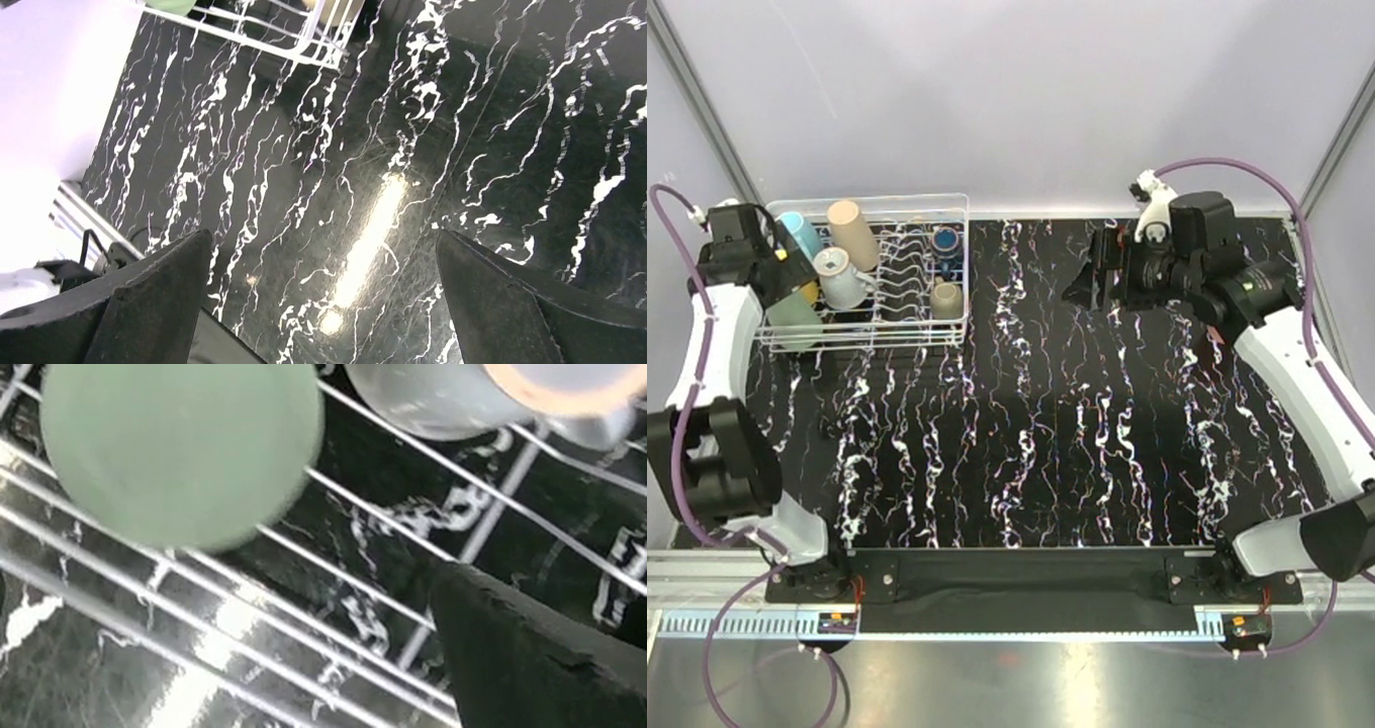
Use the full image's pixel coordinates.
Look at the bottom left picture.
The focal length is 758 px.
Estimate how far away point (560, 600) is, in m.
0.34
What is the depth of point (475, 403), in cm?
23.5
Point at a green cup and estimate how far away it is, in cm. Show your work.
Location: (181, 410)
Opposite edges: (39, 405), (323, 416)
Apparent size = sqrt((323 - 39)^2 + (416 - 405)^2) = 284 px
Actual size: about 6.1 cm
Distance = focal length * actual size / apparent size = 758 * 6.1 / 284 = 16.3 cm
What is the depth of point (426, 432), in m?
0.30
